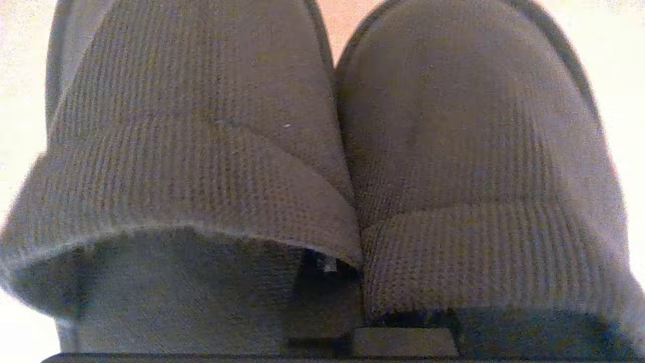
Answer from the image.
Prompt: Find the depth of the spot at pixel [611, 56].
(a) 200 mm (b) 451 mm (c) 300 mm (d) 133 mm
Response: c

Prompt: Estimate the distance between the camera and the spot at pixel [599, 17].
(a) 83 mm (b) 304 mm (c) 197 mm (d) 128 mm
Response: b

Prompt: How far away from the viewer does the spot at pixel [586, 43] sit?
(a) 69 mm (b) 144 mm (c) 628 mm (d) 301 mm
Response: d

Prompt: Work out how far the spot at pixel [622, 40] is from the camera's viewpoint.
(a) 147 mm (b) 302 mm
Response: b

